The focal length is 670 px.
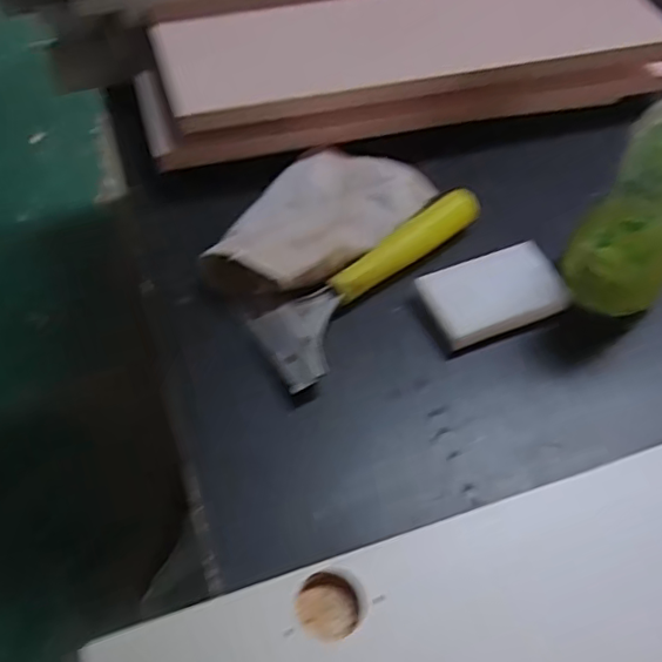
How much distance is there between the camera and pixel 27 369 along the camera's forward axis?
4.621 feet

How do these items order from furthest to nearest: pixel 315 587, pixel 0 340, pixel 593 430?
1. pixel 0 340
2. pixel 593 430
3. pixel 315 587

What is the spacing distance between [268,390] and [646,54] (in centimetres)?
47.6

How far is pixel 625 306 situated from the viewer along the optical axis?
1.597 ft

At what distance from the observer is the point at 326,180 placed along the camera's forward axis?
55.5 centimetres

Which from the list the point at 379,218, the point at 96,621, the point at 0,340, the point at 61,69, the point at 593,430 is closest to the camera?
the point at 593,430

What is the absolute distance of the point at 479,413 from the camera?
1.494 ft

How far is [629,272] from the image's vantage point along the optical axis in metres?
0.459

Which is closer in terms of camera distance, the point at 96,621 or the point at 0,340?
the point at 96,621

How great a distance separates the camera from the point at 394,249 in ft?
1.685

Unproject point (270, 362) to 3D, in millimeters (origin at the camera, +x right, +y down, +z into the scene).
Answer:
(-41, 21, 457)

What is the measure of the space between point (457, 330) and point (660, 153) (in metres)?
0.169

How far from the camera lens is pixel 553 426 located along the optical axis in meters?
0.457

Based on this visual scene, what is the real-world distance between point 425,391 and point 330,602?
164 mm

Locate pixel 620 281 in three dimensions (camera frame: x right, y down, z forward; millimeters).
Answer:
(202, -35, 468)

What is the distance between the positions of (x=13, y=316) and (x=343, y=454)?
1249 millimetres

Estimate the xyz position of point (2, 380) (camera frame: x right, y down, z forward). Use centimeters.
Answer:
(-68.4, 10.4, 139.9)

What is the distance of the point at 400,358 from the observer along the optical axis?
48.5cm

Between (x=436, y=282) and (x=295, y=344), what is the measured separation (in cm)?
11.3

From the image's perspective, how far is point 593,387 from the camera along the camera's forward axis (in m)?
0.484

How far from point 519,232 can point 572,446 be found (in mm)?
186

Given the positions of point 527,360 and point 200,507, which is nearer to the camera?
point 200,507

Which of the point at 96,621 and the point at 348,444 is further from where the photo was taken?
the point at 96,621
